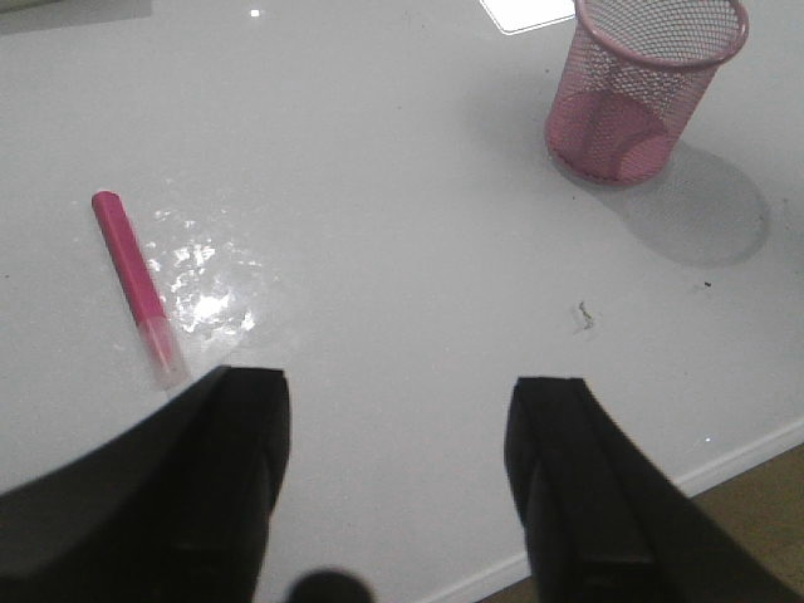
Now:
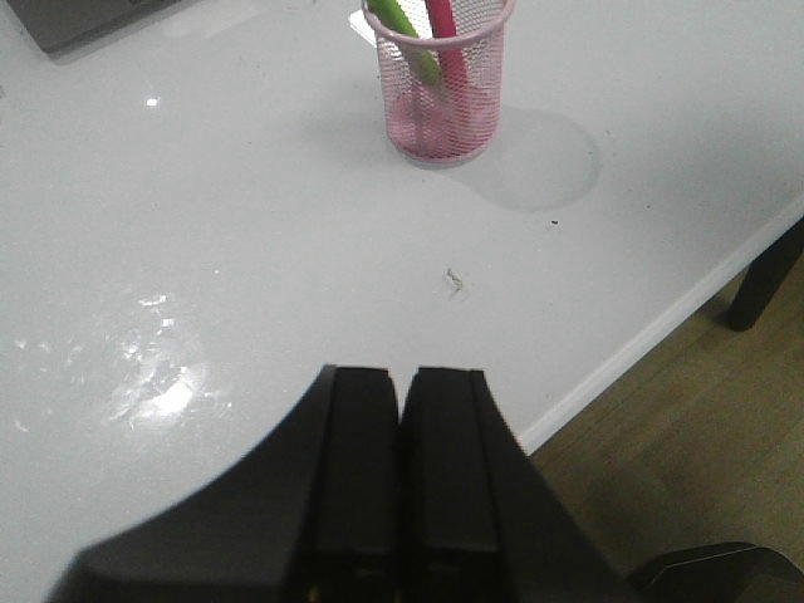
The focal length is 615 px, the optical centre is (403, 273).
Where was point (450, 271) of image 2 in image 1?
[582, 305]
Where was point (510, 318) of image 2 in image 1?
[636, 375]
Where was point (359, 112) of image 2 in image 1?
[518, 103]
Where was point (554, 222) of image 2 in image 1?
[707, 284]
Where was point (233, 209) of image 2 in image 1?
[364, 170]
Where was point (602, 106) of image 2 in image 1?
[784, 169]
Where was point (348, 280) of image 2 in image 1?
[470, 282]
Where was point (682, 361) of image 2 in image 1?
hidden
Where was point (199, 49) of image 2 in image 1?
out of view
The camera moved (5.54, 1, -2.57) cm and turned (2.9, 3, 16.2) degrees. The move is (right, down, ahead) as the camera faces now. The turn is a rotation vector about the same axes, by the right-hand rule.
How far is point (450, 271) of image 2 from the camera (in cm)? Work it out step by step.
Match in image 1: (582, 305)
Lens distortion: small
With the camera's turn undone = (582, 305) rotated by (-2.9, -3, -16.2) degrees = (554, 289)
Shift in x = 554 − 450 = 104 px
Pixels from centre = 554 − 403 = 151 px
Depth = (focal length × move right − pixels from centre × move ahead) ÷ shift = (615 × 5.54 − 151 × (-2.57)) ÷ 104 = (3407.1 − (-388.07)) ÷ 104 = 3795.17 ÷ 104 = 36.5 cm
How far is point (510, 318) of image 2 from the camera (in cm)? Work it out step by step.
Match in image 1: (636, 375)
Lens distortion: small
With the camera's turn undone = (636, 375) rotated by (-2.9, -3, -16.2) degrees = (625, 341)
Shift in x = 625 − 510 = 115 px
Pixels from centre = 625 − 403 = 222 px
Depth = (focal length × move right − pixels from centre × move ahead) ÷ shift = (615 × 5.54 − 222 × (-2.57)) ÷ 115 = (3407.1 − (-570.54)) ÷ 115 = 3977.64 ÷ 115 = 34.6 cm
